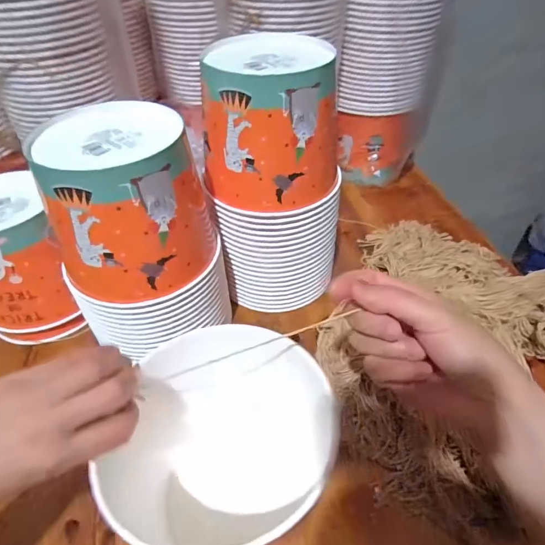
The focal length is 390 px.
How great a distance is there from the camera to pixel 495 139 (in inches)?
54.41

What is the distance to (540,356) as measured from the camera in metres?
0.444

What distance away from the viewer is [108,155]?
1.086 feet

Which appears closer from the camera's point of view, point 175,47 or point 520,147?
point 175,47

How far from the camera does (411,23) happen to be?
586 mm

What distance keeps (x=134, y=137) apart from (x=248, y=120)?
0.104 meters

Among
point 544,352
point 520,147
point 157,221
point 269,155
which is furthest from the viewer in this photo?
point 520,147

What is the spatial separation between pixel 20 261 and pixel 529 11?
4.651 feet

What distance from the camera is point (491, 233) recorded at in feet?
5.069

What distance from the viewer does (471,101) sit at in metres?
1.387

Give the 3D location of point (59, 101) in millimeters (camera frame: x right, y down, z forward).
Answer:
(-274, -220, 505)

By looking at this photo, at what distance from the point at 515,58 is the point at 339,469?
138.0cm

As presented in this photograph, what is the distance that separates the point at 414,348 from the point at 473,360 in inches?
1.34

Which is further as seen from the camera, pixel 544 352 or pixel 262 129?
pixel 544 352

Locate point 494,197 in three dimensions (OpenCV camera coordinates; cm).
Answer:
(83.0, -28.2, 147.3)

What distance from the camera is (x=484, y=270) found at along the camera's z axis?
49.1 centimetres

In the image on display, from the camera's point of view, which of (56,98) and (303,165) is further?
(56,98)

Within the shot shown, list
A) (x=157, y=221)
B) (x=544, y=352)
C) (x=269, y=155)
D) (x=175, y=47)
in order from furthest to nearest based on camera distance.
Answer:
(x=175, y=47)
(x=544, y=352)
(x=269, y=155)
(x=157, y=221)

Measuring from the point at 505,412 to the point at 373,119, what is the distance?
1.831ft

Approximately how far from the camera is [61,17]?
469 millimetres

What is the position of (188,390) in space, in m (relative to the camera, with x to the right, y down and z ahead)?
(-0.078, 0.109, 0.363)

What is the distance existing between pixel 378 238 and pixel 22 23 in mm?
534

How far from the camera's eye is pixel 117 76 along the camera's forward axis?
531 mm
